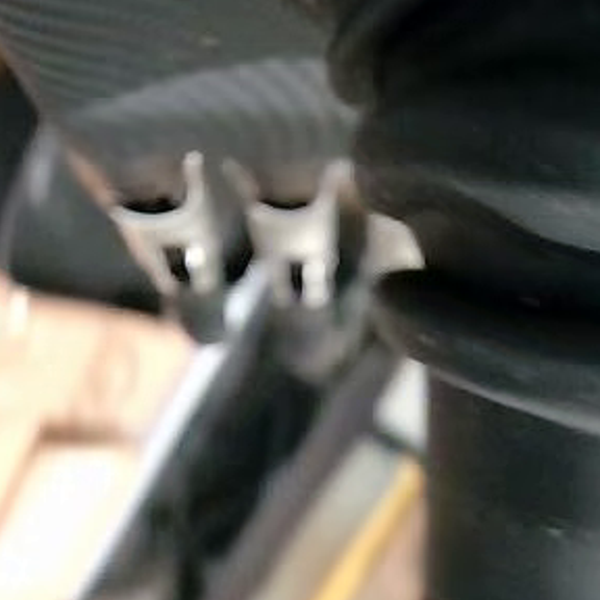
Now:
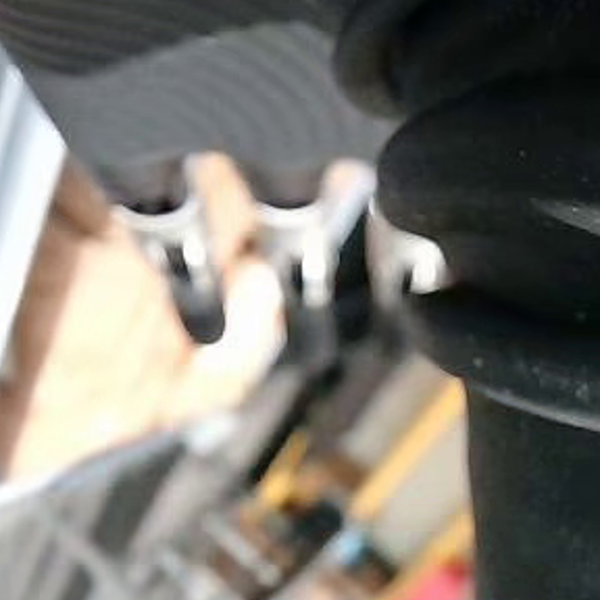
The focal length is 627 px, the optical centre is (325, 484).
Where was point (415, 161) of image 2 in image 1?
on the gripper
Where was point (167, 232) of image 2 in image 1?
on the gripper
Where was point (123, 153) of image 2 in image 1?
on the gripper
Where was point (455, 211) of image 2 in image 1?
on the gripper
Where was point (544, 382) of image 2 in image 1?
on the gripper
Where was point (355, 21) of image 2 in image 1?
on the gripper
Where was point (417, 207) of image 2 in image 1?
on the gripper
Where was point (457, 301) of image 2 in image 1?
on the gripper
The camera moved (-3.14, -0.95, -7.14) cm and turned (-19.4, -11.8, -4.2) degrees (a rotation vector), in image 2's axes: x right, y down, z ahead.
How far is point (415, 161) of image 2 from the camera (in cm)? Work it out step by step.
In image 1: it moves with the camera, so can't triangulate
Estimated depth ≈ 6.6 cm
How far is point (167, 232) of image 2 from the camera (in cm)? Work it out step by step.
In image 1: it moves with the camera, so can't triangulate
Estimated depth ≈ 14.4 cm
